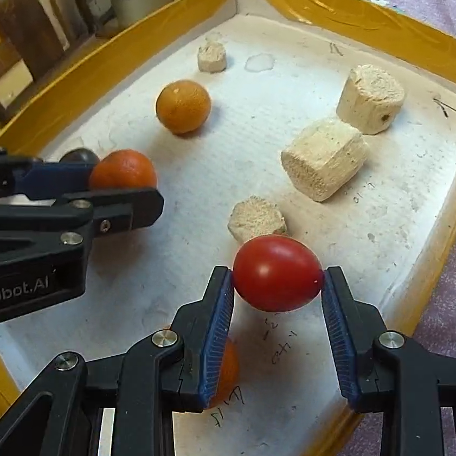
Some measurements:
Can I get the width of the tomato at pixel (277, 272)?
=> 1.2 inches
